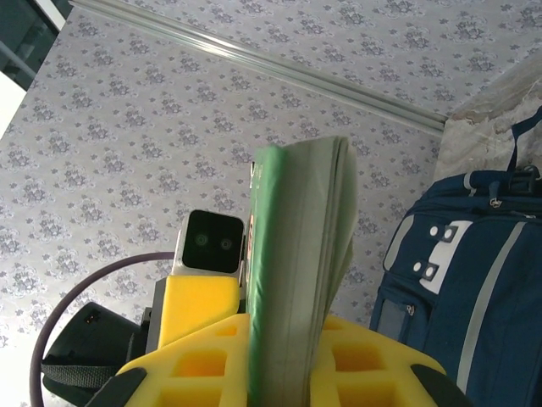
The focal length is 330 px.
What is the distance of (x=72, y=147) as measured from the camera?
2.408 feet

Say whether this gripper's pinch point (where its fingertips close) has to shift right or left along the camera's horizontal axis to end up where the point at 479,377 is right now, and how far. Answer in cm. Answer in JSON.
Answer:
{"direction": "right", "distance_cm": 18.8}

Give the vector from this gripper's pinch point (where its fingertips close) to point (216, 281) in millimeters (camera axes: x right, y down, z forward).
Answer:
(-25, -2, 49)

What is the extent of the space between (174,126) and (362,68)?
44.3cm

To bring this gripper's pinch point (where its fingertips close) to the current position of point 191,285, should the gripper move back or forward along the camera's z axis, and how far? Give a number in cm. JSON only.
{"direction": "forward", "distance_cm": 4.6}

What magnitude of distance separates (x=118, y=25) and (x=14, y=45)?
1.95 m

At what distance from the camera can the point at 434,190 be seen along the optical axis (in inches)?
21.91

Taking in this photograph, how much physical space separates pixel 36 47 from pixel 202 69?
7.268 ft

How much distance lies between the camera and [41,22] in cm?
226.7

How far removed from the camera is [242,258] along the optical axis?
21.8 centimetres

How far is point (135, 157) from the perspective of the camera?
742 millimetres

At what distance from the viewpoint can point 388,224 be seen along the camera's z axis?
76.2 centimetres

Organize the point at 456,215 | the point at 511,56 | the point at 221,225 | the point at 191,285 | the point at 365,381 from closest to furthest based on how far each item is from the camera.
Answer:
the point at 365,381 < the point at 191,285 < the point at 221,225 < the point at 456,215 < the point at 511,56

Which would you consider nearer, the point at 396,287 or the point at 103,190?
the point at 396,287

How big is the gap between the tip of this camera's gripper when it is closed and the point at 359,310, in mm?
680

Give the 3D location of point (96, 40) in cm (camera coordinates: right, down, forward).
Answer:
(-42.3, -39.2, 78.9)

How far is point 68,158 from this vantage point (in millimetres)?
728

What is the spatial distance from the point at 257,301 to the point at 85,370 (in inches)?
7.89

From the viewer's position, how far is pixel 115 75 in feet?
2.55

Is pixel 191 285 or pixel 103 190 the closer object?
pixel 191 285

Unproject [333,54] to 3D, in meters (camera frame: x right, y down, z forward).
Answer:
(0.132, -0.324, 0.719)

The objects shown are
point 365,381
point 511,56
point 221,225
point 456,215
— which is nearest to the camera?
point 365,381

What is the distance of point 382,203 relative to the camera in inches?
30.33

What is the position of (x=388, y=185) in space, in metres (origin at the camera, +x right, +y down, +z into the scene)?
(0.273, -0.042, 0.781)

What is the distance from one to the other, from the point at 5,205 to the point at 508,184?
911mm

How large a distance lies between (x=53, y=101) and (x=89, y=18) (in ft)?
0.75

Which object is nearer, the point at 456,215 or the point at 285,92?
the point at 456,215
